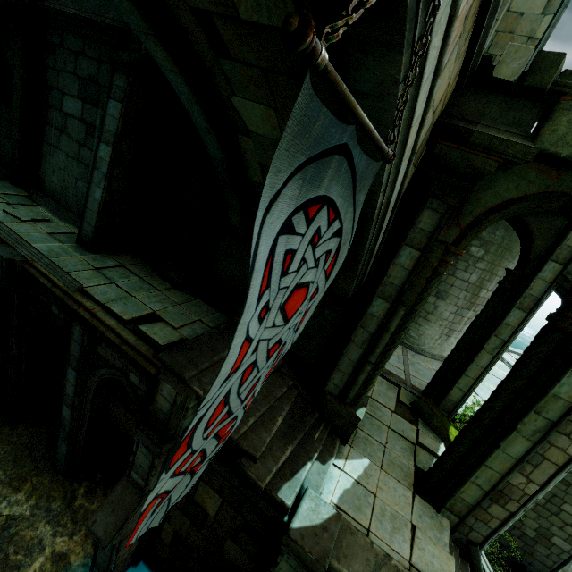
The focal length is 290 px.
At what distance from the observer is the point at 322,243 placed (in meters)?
2.26

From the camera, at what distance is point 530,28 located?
33.6 feet

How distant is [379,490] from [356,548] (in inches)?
59.2

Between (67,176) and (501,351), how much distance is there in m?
15.4

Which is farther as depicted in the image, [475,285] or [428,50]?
[475,285]

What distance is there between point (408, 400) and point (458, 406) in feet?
5.12

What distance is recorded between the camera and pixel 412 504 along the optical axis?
6242 millimetres

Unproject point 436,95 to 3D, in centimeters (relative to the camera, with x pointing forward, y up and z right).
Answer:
(397, 265, 209)

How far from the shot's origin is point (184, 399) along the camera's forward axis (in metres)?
5.43

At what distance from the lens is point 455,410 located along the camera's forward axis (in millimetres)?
9508

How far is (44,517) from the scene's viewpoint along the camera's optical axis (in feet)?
24.1

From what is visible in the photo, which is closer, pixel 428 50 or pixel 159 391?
pixel 428 50

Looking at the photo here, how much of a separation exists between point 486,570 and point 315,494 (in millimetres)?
5057

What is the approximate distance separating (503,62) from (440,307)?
10683 mm

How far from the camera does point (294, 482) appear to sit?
5.38 metres

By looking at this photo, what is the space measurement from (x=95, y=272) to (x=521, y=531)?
15.4 metres

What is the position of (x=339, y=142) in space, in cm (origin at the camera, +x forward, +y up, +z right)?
(177, 89, 33)

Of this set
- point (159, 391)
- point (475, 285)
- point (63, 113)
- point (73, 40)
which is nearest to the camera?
point (159, 391)

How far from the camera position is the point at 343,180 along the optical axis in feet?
7.05

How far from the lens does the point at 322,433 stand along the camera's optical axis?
6707 mm

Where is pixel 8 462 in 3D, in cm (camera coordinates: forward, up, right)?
(784, -484, -761)

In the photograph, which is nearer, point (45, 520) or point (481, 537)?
point (481, 537)

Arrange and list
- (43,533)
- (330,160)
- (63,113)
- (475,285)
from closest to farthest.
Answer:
(330,160)
(43,533)
(63,113)
(475,285)
